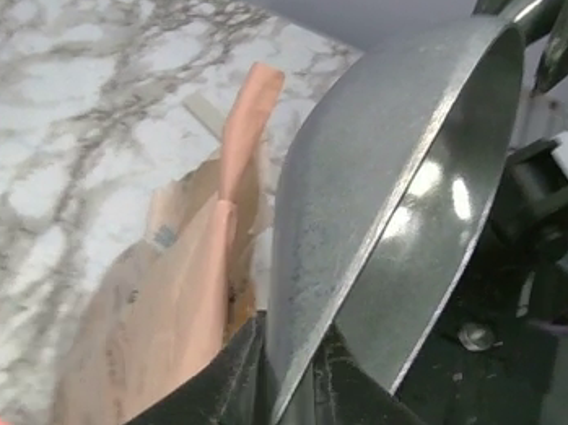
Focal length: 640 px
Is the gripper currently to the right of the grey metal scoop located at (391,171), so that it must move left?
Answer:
no
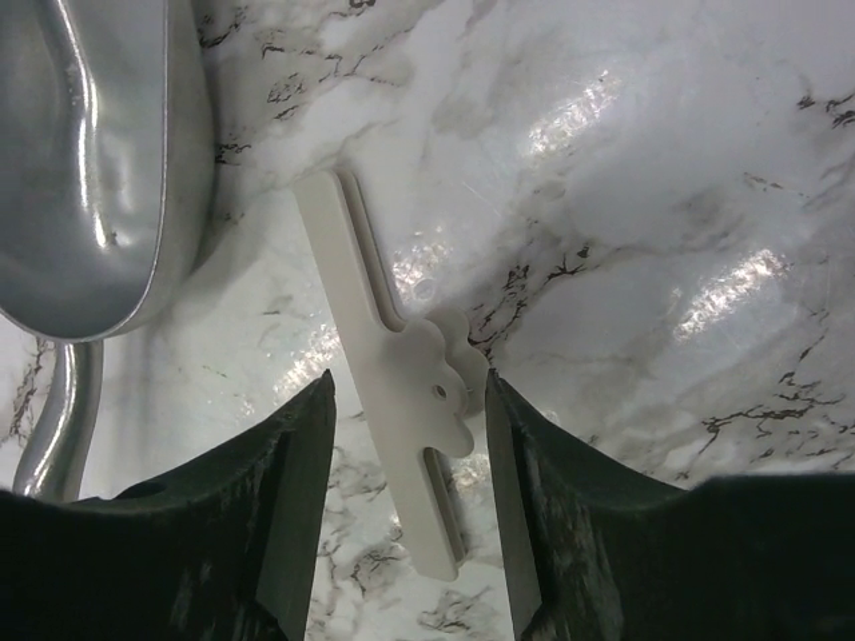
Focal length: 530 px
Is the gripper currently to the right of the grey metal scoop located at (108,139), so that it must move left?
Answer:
yes
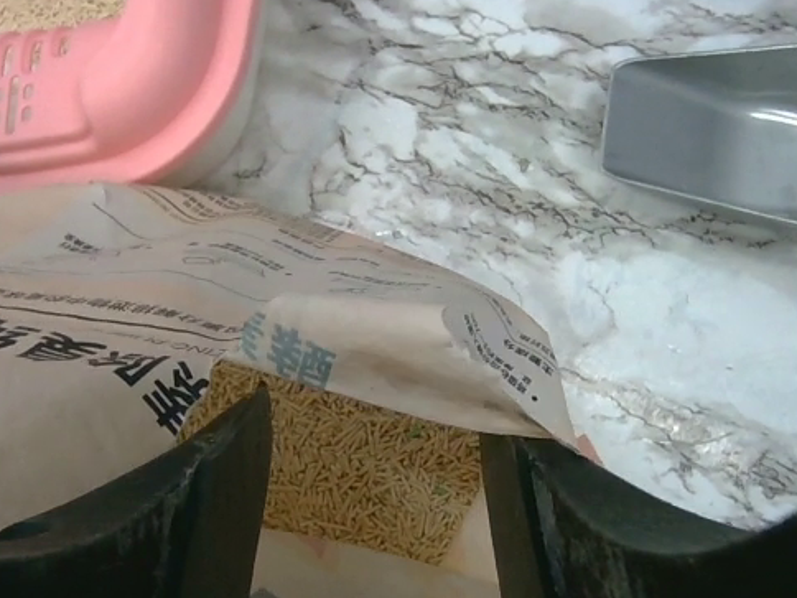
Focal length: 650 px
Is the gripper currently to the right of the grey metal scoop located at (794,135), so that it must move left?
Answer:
no
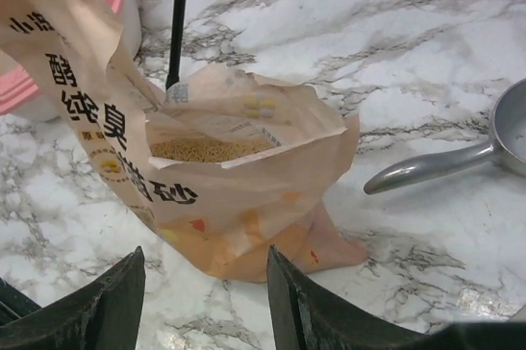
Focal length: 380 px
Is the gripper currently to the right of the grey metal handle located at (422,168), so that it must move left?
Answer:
no
